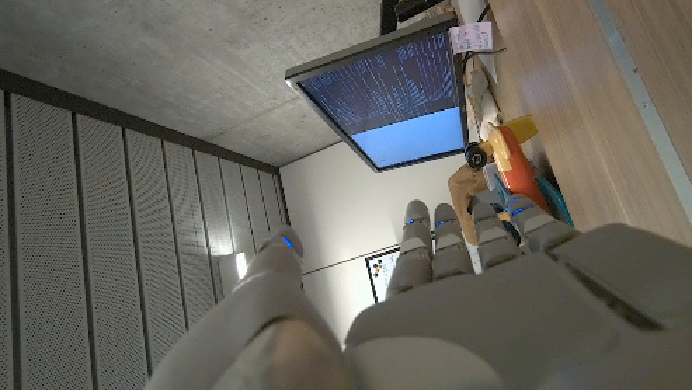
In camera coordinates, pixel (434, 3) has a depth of 0.63 meters.
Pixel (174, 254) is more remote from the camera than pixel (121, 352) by 0.34 meters.
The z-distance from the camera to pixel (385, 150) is 1.08 meters.
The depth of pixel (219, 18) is 1.28 meters.
